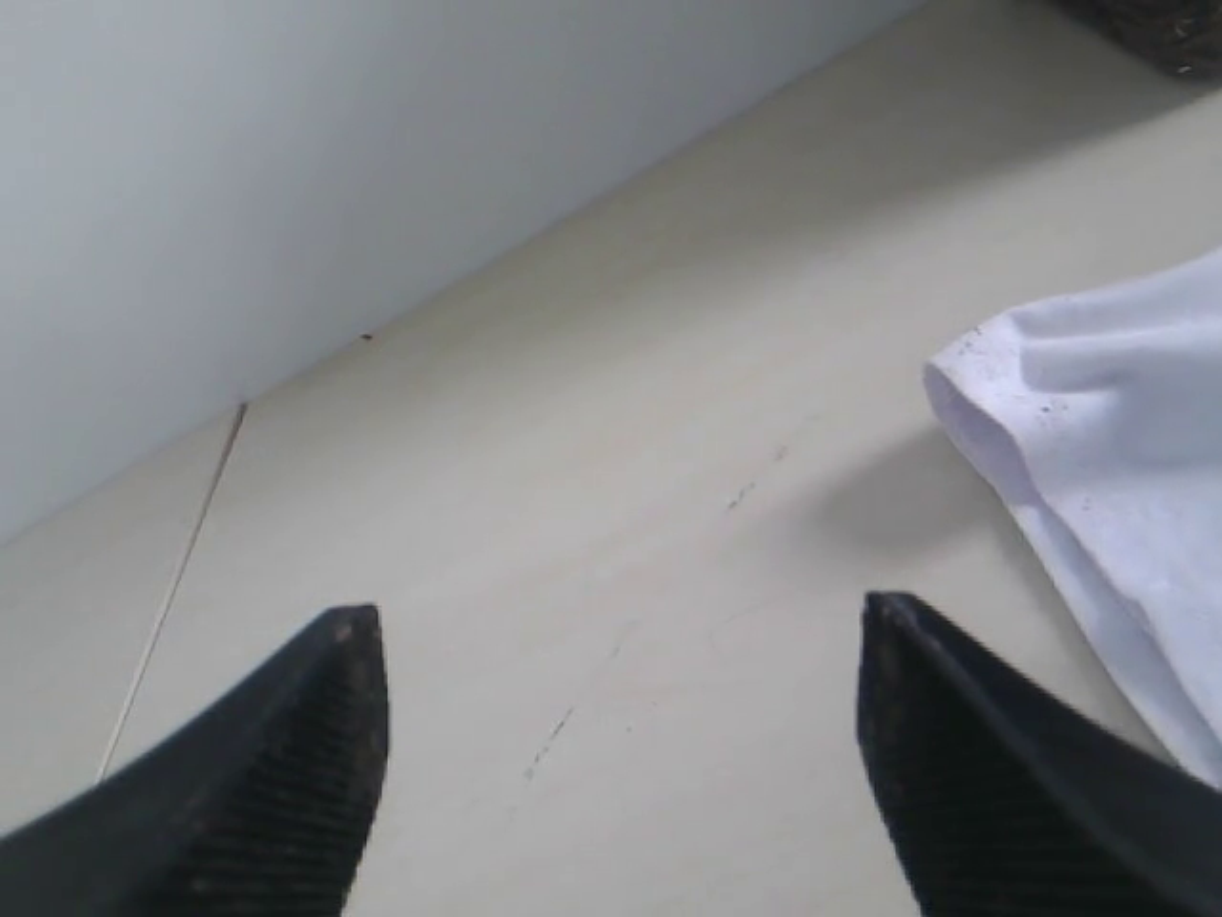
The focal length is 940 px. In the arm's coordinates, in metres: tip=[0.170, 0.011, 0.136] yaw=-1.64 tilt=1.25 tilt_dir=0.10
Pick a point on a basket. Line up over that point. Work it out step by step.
Basket: at (1173, 33)
Spot straight below the gripper: below the picture
Offset right in the picture ~ 0.197 m
Offset up in the picture ~ 0.352 m
Picture right, in the arm's axes = (cos(yaw), sin(yaw)) = (cos(-1.64), sin(-1.64)) = (-0.069, -0.998)
Picture up, in the arm's axes = (-sin(yaw), cos(yaw)) = (0.998, -0.069)
Move = offset right * picture right + offset up * picture up = 0.197 * (-0.069, -0.998) + 0.352 * (0.998, -0.069) = (0.338, -0.221) m
Target = tip + move = (0.170, 0.011) + (0.338, -0.221) = (0.508, -0.210) m
Length of the move = sqrt(0.338**2 + (-0.221)**2) = 0.404 m
Lined up before moving (within 0.02 m)? 0.404 >= 0.02, so no
